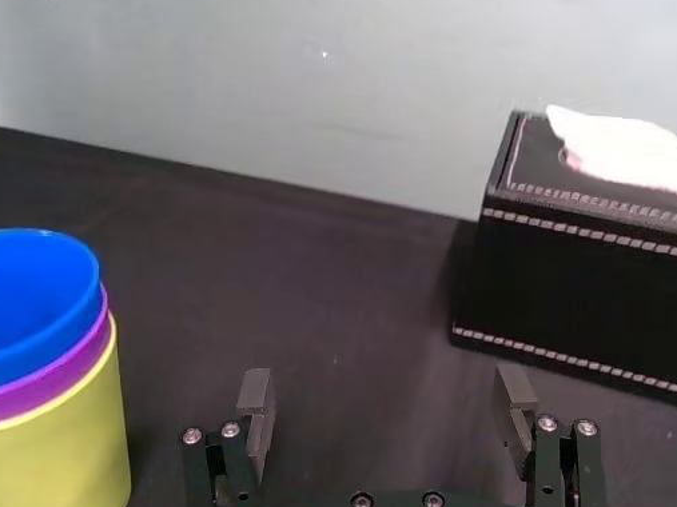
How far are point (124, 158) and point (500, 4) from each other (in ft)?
1.325

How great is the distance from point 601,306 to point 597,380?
0.047 metres

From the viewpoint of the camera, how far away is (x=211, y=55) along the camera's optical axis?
695mm

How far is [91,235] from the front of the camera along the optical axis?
1.194 ft

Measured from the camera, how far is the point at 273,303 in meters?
0.311

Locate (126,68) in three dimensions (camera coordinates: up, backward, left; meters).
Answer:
(0.259, -0.752, 0.298)

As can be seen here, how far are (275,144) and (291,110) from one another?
0.190 feet

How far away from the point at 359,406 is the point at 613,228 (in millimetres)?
139

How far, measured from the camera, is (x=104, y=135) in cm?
82.9

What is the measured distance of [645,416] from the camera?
249mm

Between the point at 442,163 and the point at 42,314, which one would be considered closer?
the point at 42,314

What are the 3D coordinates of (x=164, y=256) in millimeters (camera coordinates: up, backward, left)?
(-2, -346, 113)

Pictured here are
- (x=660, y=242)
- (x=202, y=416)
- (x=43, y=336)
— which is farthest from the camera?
(x=202, y=416)

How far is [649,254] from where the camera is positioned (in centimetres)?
22.1

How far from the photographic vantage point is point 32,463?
0.147 meters

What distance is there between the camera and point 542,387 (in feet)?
0.864

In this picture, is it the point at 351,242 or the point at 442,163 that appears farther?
the point at 442,163

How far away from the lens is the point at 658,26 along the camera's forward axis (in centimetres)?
51.2

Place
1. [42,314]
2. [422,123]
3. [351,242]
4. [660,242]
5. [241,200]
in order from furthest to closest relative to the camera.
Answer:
[422,123]
[241,200]
[351,242]
[660,242]
[42,314]

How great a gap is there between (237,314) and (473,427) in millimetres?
143

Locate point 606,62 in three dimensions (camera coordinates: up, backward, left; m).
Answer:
(0.198, -0.543, -0.277)

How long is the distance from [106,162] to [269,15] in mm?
299

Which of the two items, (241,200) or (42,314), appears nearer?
(42,314)
